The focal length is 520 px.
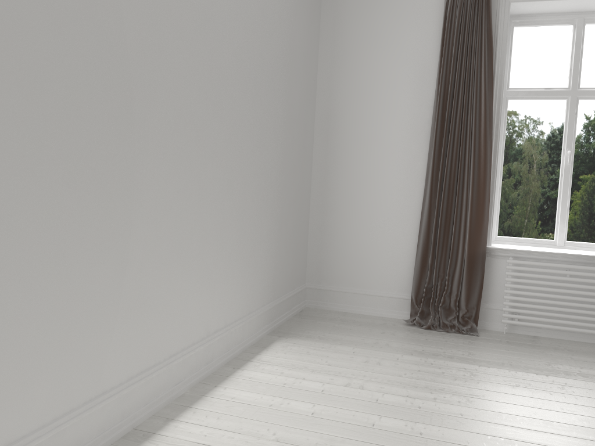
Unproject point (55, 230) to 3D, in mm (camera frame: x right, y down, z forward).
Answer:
(-802, 24, 1708)

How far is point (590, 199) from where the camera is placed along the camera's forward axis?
4244 millimetres

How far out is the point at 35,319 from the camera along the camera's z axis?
5.43 ft

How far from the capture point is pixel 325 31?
448 cm

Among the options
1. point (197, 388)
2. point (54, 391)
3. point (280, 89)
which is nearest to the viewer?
point (54, 391)

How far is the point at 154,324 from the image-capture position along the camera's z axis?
91.3 inches

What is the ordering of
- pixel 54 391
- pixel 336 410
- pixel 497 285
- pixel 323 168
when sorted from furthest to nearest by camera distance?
pixel 323 168
pixel 497 285
pixel 336 410
pixel 54 391

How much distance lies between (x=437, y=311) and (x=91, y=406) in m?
2.92

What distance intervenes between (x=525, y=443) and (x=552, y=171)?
275 cm

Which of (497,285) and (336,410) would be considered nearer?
(336,410)

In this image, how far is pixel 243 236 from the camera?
3217mm

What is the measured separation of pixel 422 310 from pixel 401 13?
8.08 ft

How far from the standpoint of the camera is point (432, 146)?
13.8ft

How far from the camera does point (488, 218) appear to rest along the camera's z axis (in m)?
4.04

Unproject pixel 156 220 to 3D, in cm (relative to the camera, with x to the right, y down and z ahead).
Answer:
(-62, -1, 228)

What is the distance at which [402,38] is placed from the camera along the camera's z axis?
429 cm

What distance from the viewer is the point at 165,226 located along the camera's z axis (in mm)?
2352

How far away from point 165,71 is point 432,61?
2671 millimetres

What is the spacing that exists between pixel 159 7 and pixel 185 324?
1480 mm

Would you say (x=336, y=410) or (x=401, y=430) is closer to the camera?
(x=401, y=430)

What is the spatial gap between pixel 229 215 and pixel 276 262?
95cm

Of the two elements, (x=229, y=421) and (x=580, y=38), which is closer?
(x=229, y=421)

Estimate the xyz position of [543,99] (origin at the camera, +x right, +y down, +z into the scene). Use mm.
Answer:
(2053, -1035, 4299)
